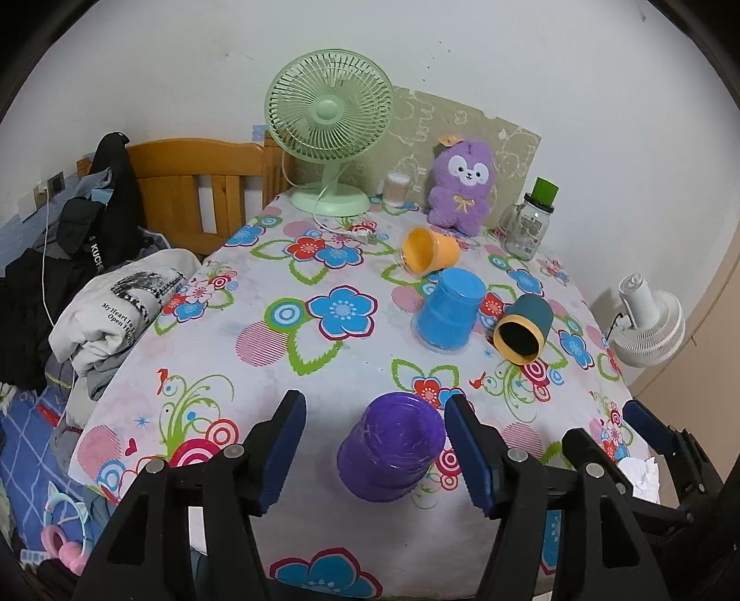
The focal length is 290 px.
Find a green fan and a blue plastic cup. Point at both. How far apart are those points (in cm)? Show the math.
Green fan: at (329, 101), depth ≈ 33.7 cm
Blue plastic cup: at (445, 320), depth ≈ 29.3 cm
Offset in the image plane ≈ 36.9 cm
Depth offset = 33.7 − 29.3 = 4.4 cm
Distance = √(offset in the image plane² + depth offset²) = √(36.9² + 4.4²) = 37.2 cm
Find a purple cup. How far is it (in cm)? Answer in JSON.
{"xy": [397, 439], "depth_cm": 15.4}
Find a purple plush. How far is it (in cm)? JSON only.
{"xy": [463, 172], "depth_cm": 51.5}
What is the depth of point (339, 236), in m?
0.472
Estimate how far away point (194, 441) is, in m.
0.192
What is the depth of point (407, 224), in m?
0.559
